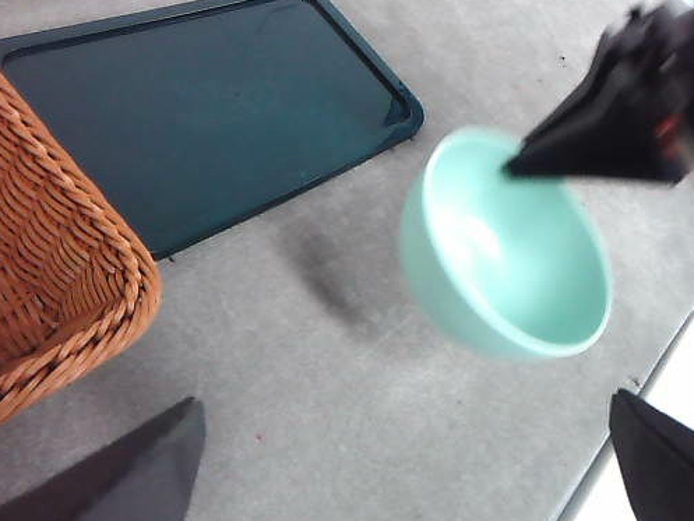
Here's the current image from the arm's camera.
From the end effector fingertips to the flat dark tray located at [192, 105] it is 346 mm.
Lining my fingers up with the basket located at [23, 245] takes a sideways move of 181 mm left.
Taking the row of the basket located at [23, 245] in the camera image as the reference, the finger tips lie below it.
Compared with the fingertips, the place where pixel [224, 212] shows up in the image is higher.
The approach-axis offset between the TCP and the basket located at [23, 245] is 175 mm.
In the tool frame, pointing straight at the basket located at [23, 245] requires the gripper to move down.
